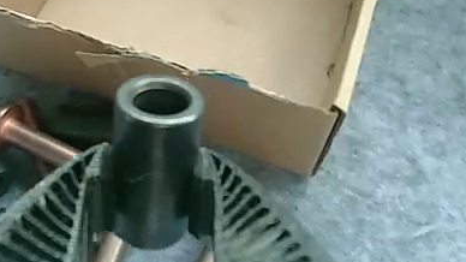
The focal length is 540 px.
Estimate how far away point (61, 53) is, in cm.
21.6
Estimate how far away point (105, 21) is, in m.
0.270
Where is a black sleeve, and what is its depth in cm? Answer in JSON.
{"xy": [154, 158], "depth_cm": 10.7}
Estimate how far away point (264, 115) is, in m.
0.196
